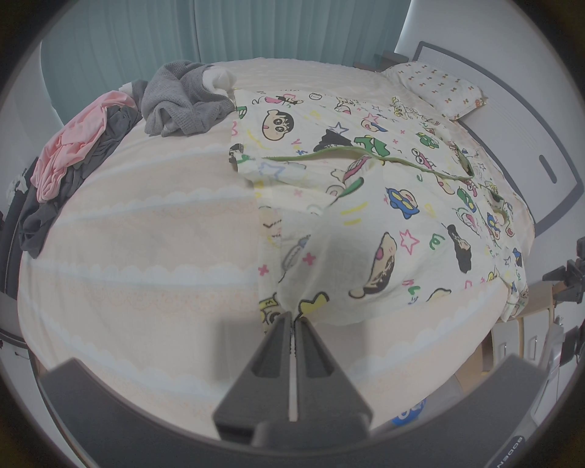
1. What is the distance between the camera and the point at (x=396, y=189)?
A. 87 mm
B. 144 mm
B.
2. i need the depth for the point at (x=216, y=130)
A. 189 mm
B. 88 mm
C. 407 mm
D. 875 mm
A.
3. Which of the point at (x=169, y=286) or the point at (x=161, y=162) is the shorter distance from the camera?
A. the point at (x=169, y=286)
B. the point at (x=161, y=162)
A.
4. Say the depth of the point at (x=409, y=150).
A. 188 mm
B. 350 mm
C. 101 mm
D. 54 mm
A.
5. For the point at (x=265, y=125) and the point at (x=218, y=192), whose distance to the camera is larger?
A. the point at (x=218, y=192)
B. the point at (x=265, y=125)
B.
6. Give an estimate of the distance between the point at (x=216, y=130) and the point at (x=265, y=125).
A. 82 mm
B. 56 mm
A.
7. What's the distance between the point at (x=218, y=192) and the point at (x=409, y=150)?
A. 383 mm
B. 188 mm
C. 268 mm
D. 546 mm
C.
